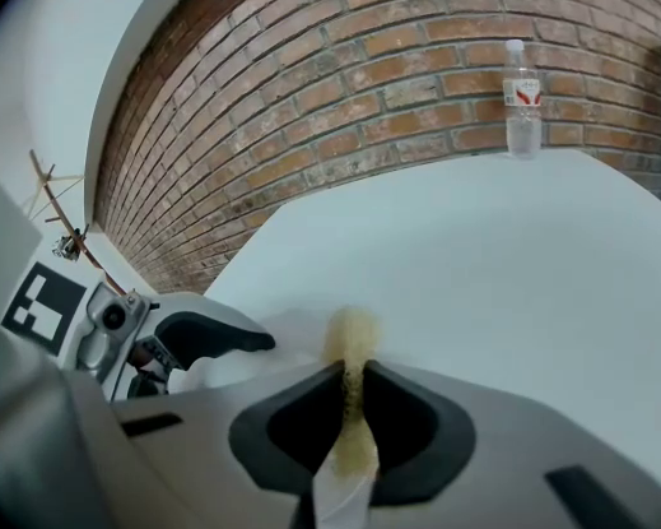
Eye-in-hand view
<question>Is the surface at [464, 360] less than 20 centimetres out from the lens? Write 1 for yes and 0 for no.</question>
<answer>1</answer>
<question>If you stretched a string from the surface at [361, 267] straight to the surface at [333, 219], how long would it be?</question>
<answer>Approximately 15.2 centimetres</answer>
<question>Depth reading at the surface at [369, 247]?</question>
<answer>Approximately 23.0 centimetres</answer>
